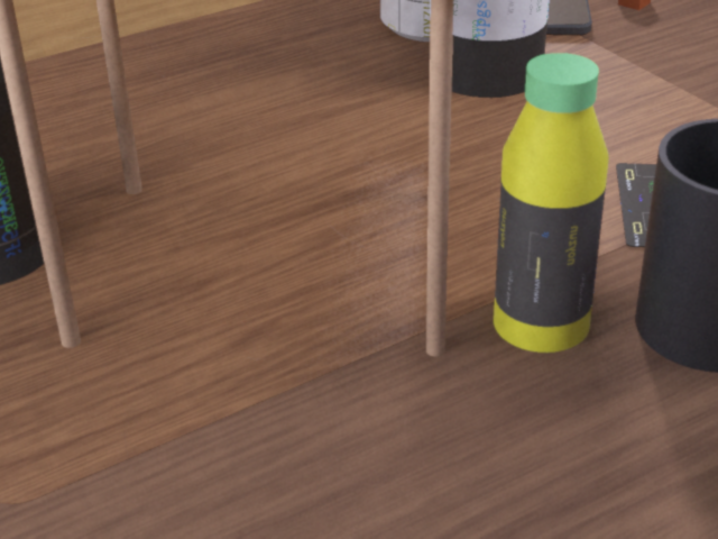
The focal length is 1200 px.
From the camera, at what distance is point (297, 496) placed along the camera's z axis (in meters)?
0.491

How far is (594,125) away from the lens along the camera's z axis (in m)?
0.509

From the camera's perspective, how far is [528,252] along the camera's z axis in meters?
0.532

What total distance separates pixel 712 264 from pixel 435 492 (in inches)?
6.11

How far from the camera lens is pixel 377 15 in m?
0.880

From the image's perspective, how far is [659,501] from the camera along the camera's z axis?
19.04 inches

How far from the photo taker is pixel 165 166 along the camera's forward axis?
0.708m

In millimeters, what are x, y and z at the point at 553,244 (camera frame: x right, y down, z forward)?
(86, -11, 526)

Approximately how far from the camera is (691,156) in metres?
0.555

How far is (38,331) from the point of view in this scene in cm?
58.3

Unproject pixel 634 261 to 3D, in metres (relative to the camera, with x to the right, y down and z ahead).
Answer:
(0.143, -0.004, 0.621)

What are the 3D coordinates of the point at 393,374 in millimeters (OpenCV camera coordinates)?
(16, 48, 552)

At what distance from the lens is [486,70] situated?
2.491 ft

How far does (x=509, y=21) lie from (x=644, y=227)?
174 mm
